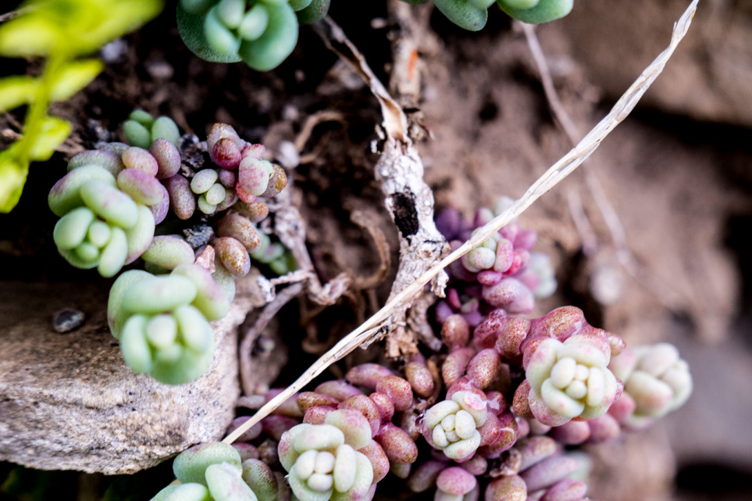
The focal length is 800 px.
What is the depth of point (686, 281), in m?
0.107
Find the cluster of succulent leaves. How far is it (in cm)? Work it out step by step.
Position in the image: (174, 270)
Endpoints: (162, 118), (172, 382)
Span in pixels = sqrt((172 - 162)^2 + (382 - 118)^2) = 264 px
Real span: about 1.8 cm
Depth = focal length * real span / span in pixels = 800 * 1.8 / 264 = 5.5 cm
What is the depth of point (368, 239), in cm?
7.4
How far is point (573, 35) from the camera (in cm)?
8.8
